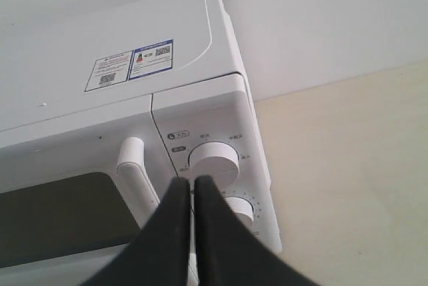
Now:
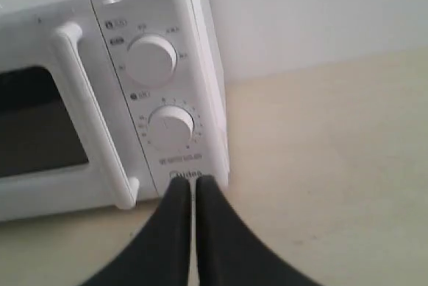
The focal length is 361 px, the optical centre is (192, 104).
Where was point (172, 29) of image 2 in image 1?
[235, 136]
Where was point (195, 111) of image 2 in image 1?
[255, 200]
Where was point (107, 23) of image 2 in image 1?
[169, 134]
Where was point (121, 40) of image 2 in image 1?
[183, 148]
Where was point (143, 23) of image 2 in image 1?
[205, 132]
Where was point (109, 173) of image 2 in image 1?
hidden
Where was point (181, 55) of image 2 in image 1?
[243, 157]
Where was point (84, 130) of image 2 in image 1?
hidden
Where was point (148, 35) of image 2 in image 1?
[210, 142]
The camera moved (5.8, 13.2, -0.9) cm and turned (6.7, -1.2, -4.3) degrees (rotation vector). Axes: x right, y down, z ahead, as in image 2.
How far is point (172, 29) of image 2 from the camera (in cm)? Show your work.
Match in image 1: (235, 136)
Lens distortion: small
With the camera's turn undone = (235, 136) rotated by (-6.7, 1.2, 4.3) degrees = (239, 183)
Shift in y = 183 - 29 = 154 px
Pixels from centre = 183 - 104 = 79 px
Depth = (focal length · move down - pixels from centre · move ahead) / shift = (361 · 13.2 - 79 · (-0.9)) / 154 = (4765.2 - (-71.1)) / 154 = 4836.3 / 154 = 31.4 cm
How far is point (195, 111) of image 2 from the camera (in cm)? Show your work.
Match in image 1: (255, 200)
Lens distortion: small
With the camera's turn undone = (255, 200) rotated by (-6.7, 1.2, 4.3) degrees = (256, 252)
Shift in y = 252 - 111 = 141 px
Pixels from centre = 252 - 104 = 148 px
Depth = (focal length · move down - pixels from centre · move ahead) / shift = (361 · 13.2 - 148 · (-0.9)) / 141 = (4765.2 - (-133.2)) / 141 = 4898.4 / 141 = 34.7 cm
